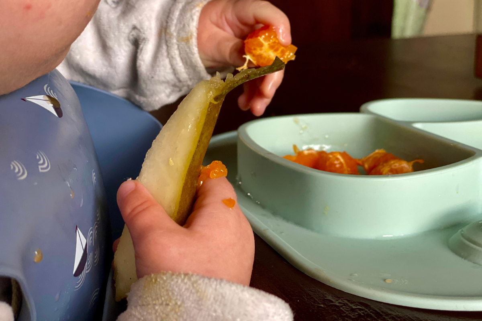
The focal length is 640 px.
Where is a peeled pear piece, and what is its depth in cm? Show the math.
Position in the image: (179, 161)
Edges: (115, 299), (275, 59)
Apparent size = √((275 − 115)² + (299 − 59)²) = 288 px
Actual size ≈ 9.5 cm
Distance from the camera = focal length × actual size ÷ apparent size = 640 × 9.5 ÷ 288 = 21.1 cm
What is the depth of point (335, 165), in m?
0.296
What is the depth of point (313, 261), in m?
0.234
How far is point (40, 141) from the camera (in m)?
0.204
